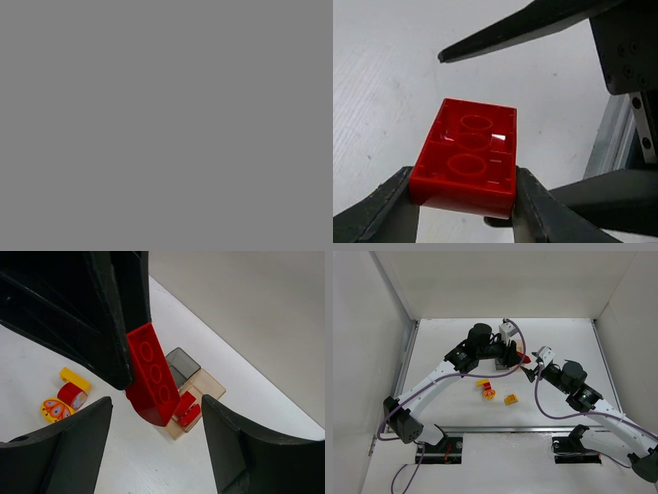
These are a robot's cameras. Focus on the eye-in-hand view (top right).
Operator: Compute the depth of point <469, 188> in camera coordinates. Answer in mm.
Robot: 124 mm
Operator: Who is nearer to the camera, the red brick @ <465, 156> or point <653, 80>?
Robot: the red brick @ <465, 156>
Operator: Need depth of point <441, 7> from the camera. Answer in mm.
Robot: 535 mm
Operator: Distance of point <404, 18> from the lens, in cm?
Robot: 51.1 cm
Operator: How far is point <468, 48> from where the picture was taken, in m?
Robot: 0.163 m
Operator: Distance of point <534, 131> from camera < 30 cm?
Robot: no
